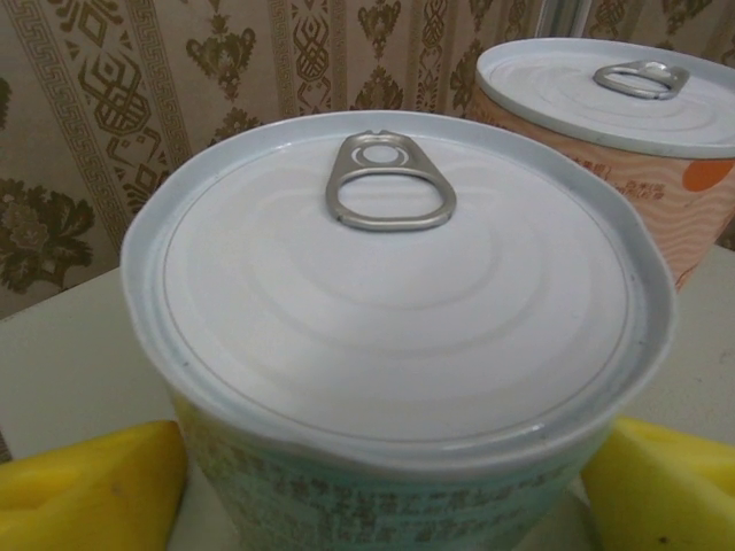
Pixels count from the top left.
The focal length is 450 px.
From the camera's spot, on which side of the teal-labelled can at (x=392, y=310) should I tell someone to look for the pinkish can at (x=620, y=126), left or right?
Options: left | right
right
Suppose someone exchanges the positions of the teal-labelled can at (x=392, y=310) and the pinkish can at (x=620, y=126); where would the teal-labelled can at (x=392, y=310) sit relative to the pinkish can at (x=620, y=126) in the photo, right or left?
Options: right | left
right
